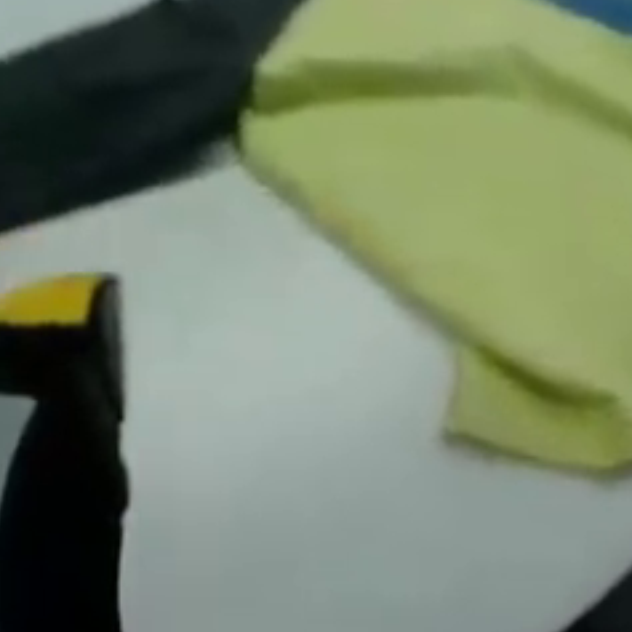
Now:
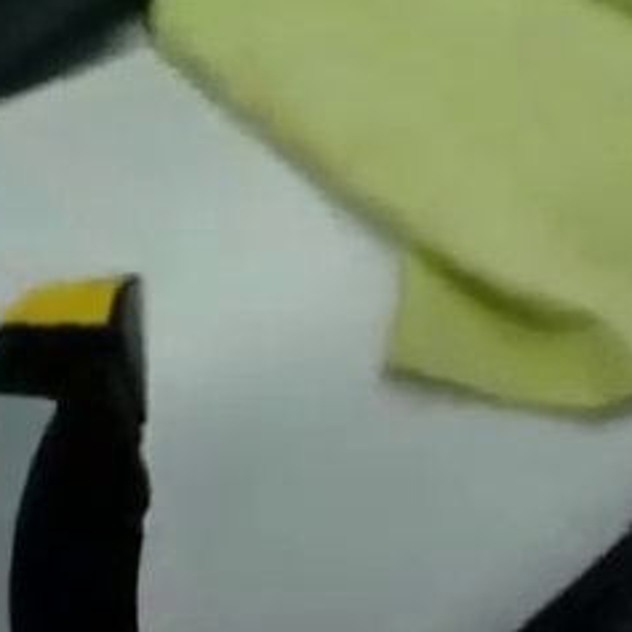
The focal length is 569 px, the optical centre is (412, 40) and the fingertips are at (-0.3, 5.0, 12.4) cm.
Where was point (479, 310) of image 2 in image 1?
[521, 391]
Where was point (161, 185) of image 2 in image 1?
[255, 285]
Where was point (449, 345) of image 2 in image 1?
[497, 416]
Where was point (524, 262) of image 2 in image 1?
[557, 354]
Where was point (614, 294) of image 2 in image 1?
[630, 379]
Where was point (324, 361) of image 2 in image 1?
[386, 427]
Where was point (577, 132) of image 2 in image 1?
[600, 249]
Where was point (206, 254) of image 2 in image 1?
[295, 342]
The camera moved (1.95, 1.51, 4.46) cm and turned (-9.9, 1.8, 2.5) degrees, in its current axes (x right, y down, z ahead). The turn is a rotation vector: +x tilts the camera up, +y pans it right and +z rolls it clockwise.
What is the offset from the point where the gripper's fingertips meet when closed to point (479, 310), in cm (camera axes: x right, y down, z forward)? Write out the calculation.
In image 1: (521, 391)
Lens distortion: too large to triangulate
Estimated depth ≈ 16.3 cm
Right of the camera ≈ 2.1 cm
Down from the camera ≈ 8.5 cm
Offset = (right, down, depth) − fingertips = (2.1, 8.5, 16.3) − (-0.3, 5.0, 12.4) = (2.4, 3.5, 3.9) cm
Is that point where the fingertips would close? no
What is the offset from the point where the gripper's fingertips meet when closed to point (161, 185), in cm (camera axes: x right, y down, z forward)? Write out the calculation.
In image 1: (255, 285)
Lens distortion: too large to triangulate
Estimated depth ≈ 17.3 cm
Right of the camera ≈ -8.4 cm
Down from the camera ≈ 4.9 cm
Offset = (right, down, depth) − fingertips = (-8.4, 4.9, 17.3) − (-0.3, 5.0, 12.4) = (-8.1, -0.1, 4.9) cm
Is that point where the fingertips would close? no
